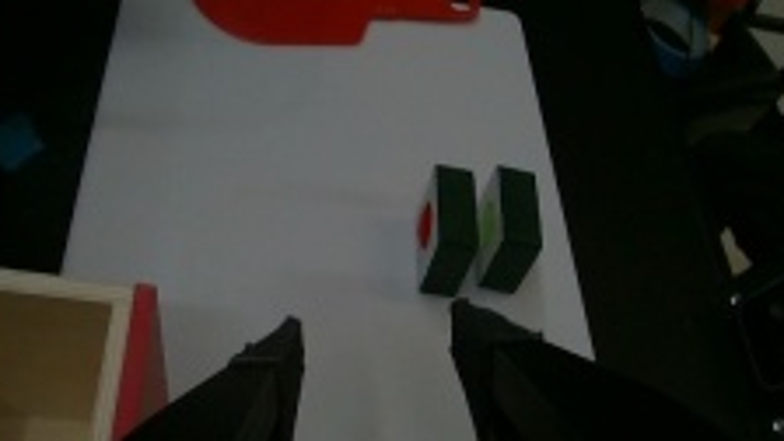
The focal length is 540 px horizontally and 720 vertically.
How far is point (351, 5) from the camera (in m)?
0.345
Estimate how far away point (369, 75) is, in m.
0.325
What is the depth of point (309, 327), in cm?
25.3
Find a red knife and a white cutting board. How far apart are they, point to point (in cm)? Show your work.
Red knife: pixel (278, 15), depth ~ 33.0 cm
White cutting board: pixel (257, 187), depth ~ 27.9 cm
Offset across the image ~ 8.3 cm
Depth offset = 33.0 - 27.9 = 5.1 cm
Straight-line distance = sqrt(offset across the image**2 + depth offset**2) = sqrt(8.3**2 + 5.1**2) = 9.7 cm
